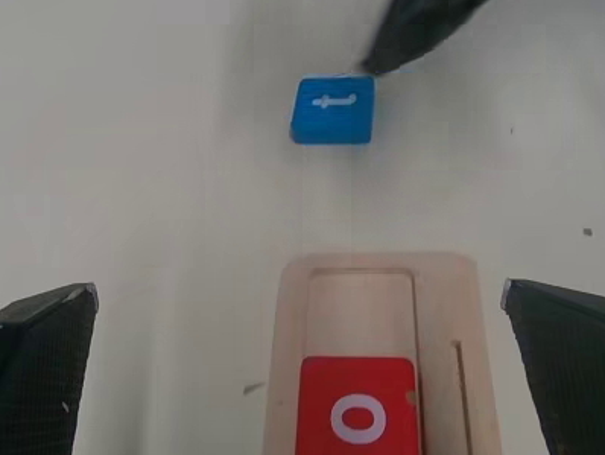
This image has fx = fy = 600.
[request] Is it the spot at x=595, y=330 or the spot at x=601, y=222 that's farther from the camera? Answer in a sentence.
[reply] The spot at x=601, y=222 is the more distant one.
[request] Please give distance of the spot at x=297, y=187 from the spot at x=29, y=390. Tell me briefly.
[reply] Straight line: 15.9 cm.
[request] What is the depth value of the spot at x=160, y=60? Tell me briefly.
[reply] 28.6 cm.
[request] Any idea how far the spot at x=107, y=260 is from the spot at x=601, y=222? Tell me briefly.
[reply] Looks like 16.7 cm.
[request] What's the z-distance of the spot at x=107, y=260 from the camera? Tell me briefly.
[reply] 21.2 cm or so.
